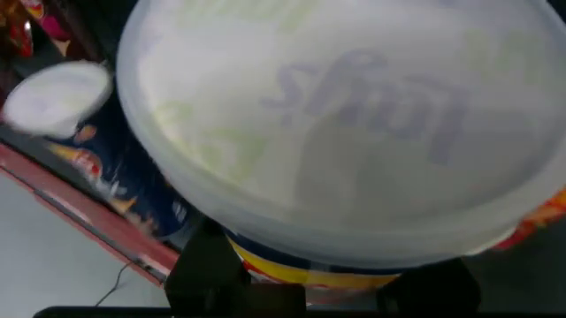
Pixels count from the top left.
Prompt: Now determine: pixel 79,198 or pixel 126,177, which is farther from the camera?
a. pixel 126,177 b. pixel 79,198
Response: b

Prompt: Now determine: pixel 67,94 or pixel 177,222, which is farther from the camera?
a. pixel 177,222 b. pixel 67,94
Response: a

Prompt: Now determine: pixel 74,134 or pixel 96,41, which is farther from the camera?
a. pixel 74,134 b. pixel 96,41
Response: b

Prompt: Calculate the distance from pixel 74,134 to pixel 523,242.
a. 10.5 inches b. 16.9 inches
Response: b

